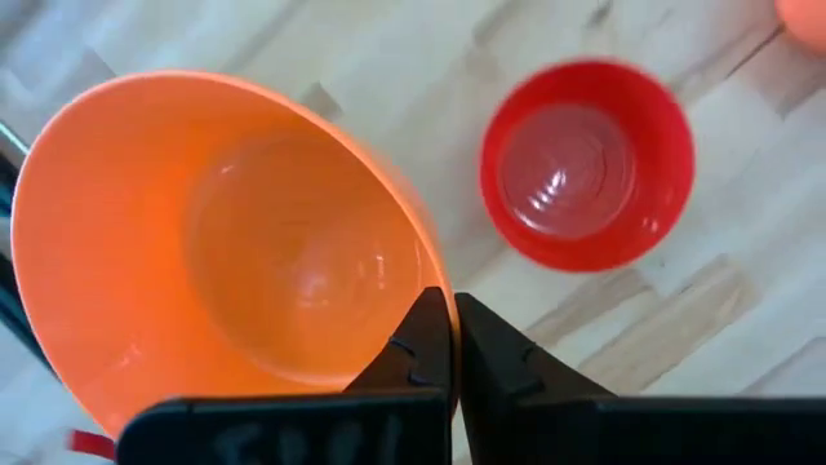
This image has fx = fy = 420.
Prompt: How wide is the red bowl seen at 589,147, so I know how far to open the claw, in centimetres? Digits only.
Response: 11.6

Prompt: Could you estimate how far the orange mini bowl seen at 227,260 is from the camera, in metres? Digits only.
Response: 0.147

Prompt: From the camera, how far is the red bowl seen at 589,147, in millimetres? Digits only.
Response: 270

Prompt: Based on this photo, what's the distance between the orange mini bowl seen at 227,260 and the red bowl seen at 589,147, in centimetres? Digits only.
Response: 22.6

